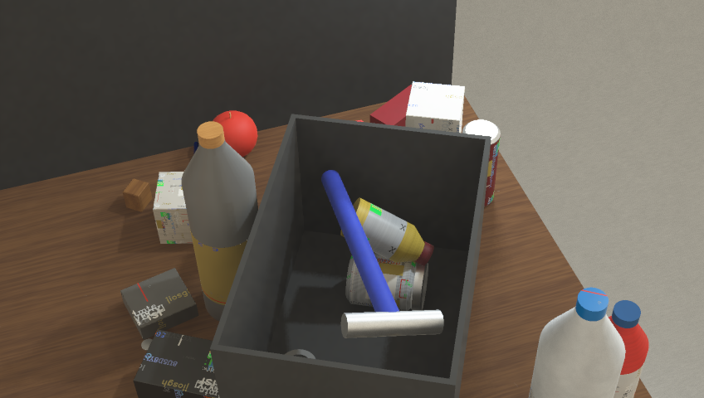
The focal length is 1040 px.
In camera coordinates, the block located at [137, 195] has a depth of 1.52 m.
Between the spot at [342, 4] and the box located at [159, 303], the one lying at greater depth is the spot at [342, 4].
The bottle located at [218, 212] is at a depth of 1.24 m.
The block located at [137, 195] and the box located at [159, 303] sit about 0.20 m from each other.
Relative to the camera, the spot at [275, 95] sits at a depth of 1.69 m.
